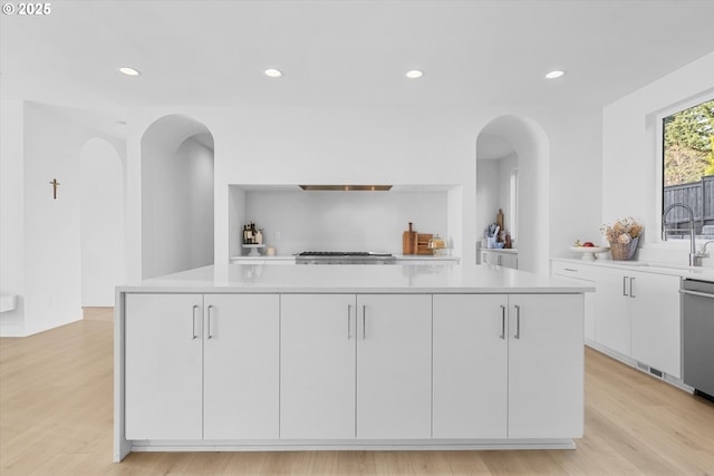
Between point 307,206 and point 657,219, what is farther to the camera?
point 307,206

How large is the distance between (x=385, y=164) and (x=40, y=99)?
12.6 feet

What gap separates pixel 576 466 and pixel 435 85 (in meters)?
3.23

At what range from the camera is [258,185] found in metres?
4.56

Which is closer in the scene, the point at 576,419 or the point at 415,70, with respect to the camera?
the point at 576,419

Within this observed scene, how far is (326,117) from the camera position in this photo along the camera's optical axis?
14.6 ft

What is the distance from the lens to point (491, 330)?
6.33 feet

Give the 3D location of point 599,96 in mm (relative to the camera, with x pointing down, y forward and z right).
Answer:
(-1471, 4055, 2519)

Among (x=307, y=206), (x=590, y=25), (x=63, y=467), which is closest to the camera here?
(x=63, y=467)

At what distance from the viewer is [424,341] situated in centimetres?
193

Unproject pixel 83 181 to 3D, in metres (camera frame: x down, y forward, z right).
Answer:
(-0.85, 5.81, -4.08)

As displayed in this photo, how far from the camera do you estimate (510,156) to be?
6910 millimetres

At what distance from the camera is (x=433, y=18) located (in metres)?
2.62

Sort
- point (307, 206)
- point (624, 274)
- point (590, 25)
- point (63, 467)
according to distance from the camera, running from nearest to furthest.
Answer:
point (63, 467) → point (590, 25) → point (624, 274) → point (307, 206)

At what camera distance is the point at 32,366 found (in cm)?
335

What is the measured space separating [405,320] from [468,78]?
8.81 feet

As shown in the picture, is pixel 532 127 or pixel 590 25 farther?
pixel 532 127

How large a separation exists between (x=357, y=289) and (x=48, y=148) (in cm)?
489

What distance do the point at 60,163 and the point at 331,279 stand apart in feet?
15.5

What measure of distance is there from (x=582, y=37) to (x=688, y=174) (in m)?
1.74

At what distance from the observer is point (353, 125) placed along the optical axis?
446 centimetres

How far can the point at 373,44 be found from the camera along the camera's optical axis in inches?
118

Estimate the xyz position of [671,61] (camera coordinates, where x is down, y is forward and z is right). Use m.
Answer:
(-1.47, 3.25, 2.61)
